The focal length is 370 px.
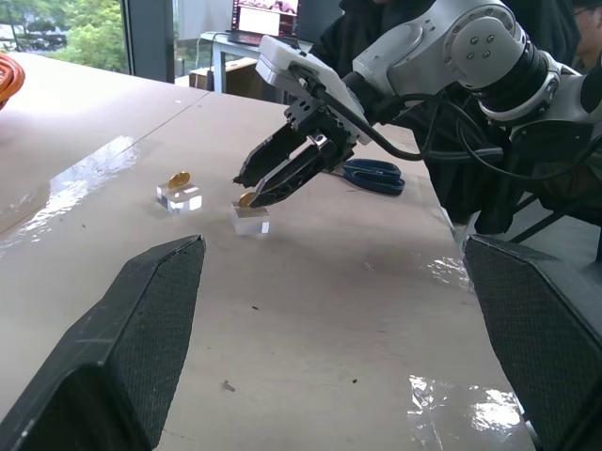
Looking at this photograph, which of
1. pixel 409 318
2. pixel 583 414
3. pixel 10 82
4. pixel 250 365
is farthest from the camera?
pixel 10 82

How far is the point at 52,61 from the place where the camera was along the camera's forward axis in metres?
0.693

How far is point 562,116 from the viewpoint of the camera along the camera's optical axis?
292mm

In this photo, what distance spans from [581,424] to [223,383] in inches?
6.83

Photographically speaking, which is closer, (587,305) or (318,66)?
(587,305)

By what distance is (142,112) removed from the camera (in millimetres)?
538

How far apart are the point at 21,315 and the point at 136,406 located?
21.0 centimetres

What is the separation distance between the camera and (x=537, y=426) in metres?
0.069

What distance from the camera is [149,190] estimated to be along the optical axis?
35.9cm

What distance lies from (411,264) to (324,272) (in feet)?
0.270

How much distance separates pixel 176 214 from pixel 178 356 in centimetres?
27.0

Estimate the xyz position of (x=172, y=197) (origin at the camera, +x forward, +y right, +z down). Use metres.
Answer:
(0.333, -0.118, -0.026)

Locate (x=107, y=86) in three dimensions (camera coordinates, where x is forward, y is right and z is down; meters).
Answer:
(0.610, -0.327, -0.234)

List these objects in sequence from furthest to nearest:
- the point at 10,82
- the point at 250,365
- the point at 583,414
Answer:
the point at 10,82 → the point at 250,365 → the point at 583,414

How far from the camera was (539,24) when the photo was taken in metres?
0.817

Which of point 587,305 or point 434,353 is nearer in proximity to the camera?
point 587,305

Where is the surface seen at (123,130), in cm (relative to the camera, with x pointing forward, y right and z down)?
(47.1, -23.1, -12.4)

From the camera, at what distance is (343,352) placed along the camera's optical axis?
23.2 centimetres

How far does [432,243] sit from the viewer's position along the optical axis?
0.357 m

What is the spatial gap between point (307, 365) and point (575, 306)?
177mm

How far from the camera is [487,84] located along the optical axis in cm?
28.7

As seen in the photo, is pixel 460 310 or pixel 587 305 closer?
pixel 587 305
